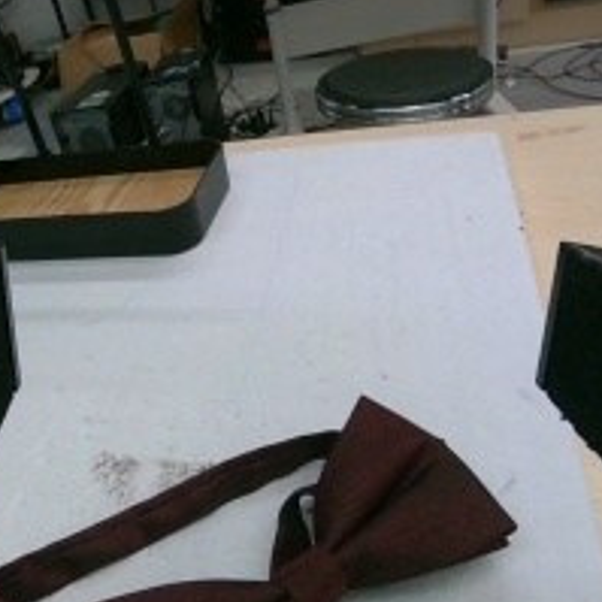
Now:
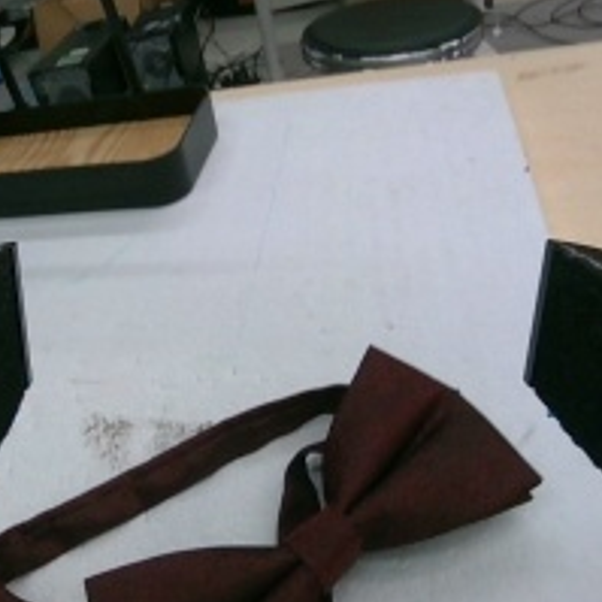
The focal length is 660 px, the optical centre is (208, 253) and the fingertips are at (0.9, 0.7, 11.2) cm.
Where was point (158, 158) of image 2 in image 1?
[172, 208]
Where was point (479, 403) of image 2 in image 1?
[463, 452]
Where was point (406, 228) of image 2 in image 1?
[404, 282]
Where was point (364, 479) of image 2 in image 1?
[351, 521]
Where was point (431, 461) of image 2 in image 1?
[413, 506]
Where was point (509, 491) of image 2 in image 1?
[486, 537]
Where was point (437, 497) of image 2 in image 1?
[418, 540]
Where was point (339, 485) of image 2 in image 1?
[327, 526]
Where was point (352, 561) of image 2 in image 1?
[337, 597]
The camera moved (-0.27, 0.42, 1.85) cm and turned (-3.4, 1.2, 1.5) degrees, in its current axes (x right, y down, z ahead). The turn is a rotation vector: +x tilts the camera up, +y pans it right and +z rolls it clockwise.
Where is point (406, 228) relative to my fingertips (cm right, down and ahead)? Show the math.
Same point in image 1: (404, 282)
Lens distortion: small
Corrected for the turn = (404, 282) rotated by (3.4, -1.2, -1.5) degrees = (389, 238)
Shift in x = 389 - 406 = -17 px
Pixels from centre = 389 - 208 = 181 px
Depth = (focal length · move right - pixels from centre · move ahead) / shift = (660 · (-0.27) - 181 · 1.85) / (-17) = (-178.2 - 334.85) / (-17) = -513.05 / (-17) = 30.2 cm
Right of the camera = (x - centre x) · depth / focal length = (406 - 208) · 30.2 / 660 = 9.1 cm
Down from the camera = (y - centre y) · depth / focal length = (228 - 253) · 30.2 / 660 = -1.1 cm
Offset = (right, down, depth) - fingertips = (9.1, -1.1, 30.2) - (0.9, 0.7, 11.2) = (8.2, -1.8, 19.0) cm
Would closing now pinch that exact spot? no
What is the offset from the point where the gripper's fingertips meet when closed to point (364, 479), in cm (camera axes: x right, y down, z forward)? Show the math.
Same point in image 1: (351, 521)
Lens distortion: small
Corrected for the turn = (351, 521) rotated by (3.4, -1.2, -1.5) degrees = (340, 472)
Shift in x = 340 - 364 = -24 px
Pixels from centre = 340 - 208 = 132 px
Depth = (focal length · move right - pixels from centre · move ahead) / shift = (660 · (-0.27) - 132 · 1.85) / (-24) = (-178.2 - 244.2) / (-24) = -422.4 / (-24) = 17.6 cm
Right of the camera = (x - centre x) · depth / focal length = (364 - 208) · 17.6 / 660 = 4.2 cm
Down from the camera = (y - centre y) · depth / focal length = (479 - 253) · 17.6 / 660 = 6.0 cm
Offset = (right, down, depth) - fingertips = (4.2, 6.0, 17.6) - (0.9, 0.7, 11.2) = (3.3, 5.3, 6.4) cm
Would closing now pinch that exact spot? no
